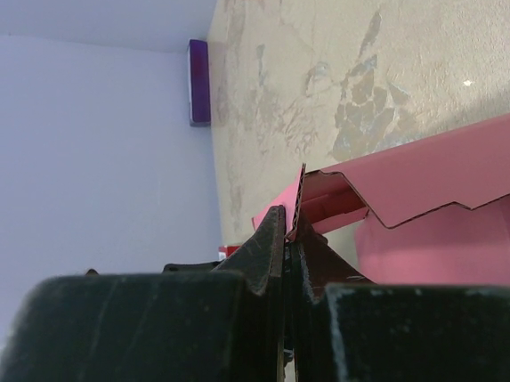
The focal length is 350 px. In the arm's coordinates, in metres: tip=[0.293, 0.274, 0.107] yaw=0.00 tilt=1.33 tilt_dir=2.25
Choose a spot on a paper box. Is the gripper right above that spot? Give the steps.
Paper box: at (461, 219)
Going straight down, the gripper lands at: (449, 206)
Gap right in the picture ≈ 0.007 m
Gap up in the picture ≈ -0.006 m
Picture right, in the arm's axes = (cos(yaw), sin(yaw)) = (cos(0.00), sin(0.00)) = (1.000, 0.000)
Picture up, in the arm's axes = (-sin(yaw), cos(yaw)) = (0.000, 1.000)
Move = gap right · picture right + gap up · picture up = 0.007 · (1.000, 0.000) + (-0.006) · (0.000, 1.000) = (0.007, -0.006) m
Goal = tip + move = (0.293, 0.274) + (0.007, -0.006) = (0.300, 0.268) m
Distance to move = √(0.007² + (-0.006)²) = 0.009 m
Lined up (within 0.02 m)? 0.009 < 0.02, so yes
